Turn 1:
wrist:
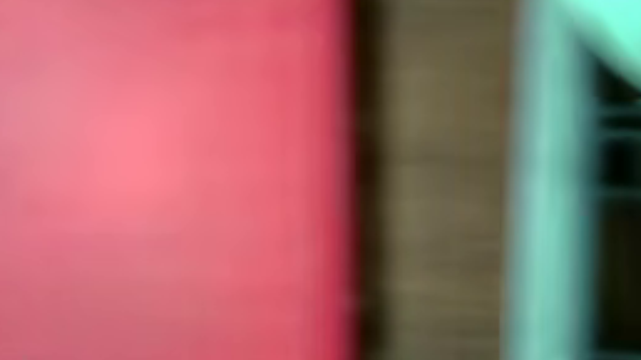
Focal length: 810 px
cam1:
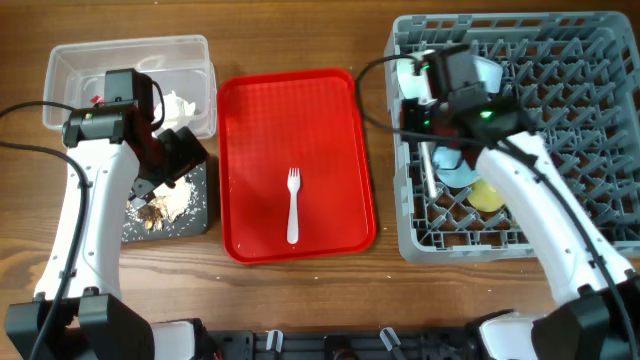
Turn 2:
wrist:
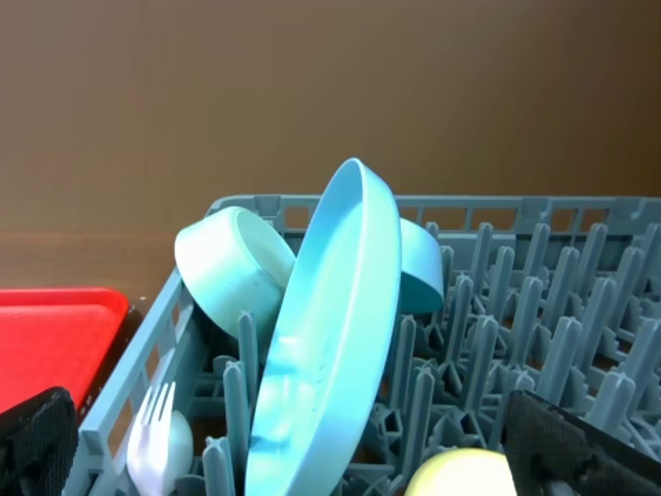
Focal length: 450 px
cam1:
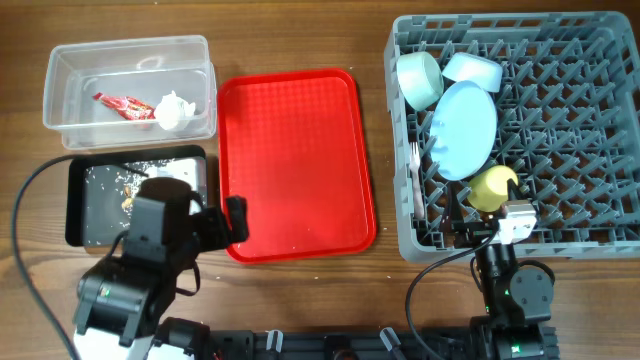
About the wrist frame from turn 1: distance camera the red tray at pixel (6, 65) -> approximately 33.6cm
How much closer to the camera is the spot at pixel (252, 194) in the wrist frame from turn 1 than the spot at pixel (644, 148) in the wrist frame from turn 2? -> 29.1cm
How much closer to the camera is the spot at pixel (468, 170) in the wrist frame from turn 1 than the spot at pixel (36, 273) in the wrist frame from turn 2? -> 23.3cm
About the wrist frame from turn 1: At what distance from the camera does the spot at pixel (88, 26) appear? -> approximately 32.7cm
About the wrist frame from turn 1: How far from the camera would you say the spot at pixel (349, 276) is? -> approximately 28.6cm
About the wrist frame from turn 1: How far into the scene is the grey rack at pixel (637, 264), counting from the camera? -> approximately 24.6cm
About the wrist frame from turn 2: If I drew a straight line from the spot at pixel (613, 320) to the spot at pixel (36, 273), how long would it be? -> approximately 61.5cm
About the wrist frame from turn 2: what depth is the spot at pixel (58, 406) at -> approximately 8.3cm
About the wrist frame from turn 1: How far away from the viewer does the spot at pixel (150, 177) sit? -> approximately 31.3cm
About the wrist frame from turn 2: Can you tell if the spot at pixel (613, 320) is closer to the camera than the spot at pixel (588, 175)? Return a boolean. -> true
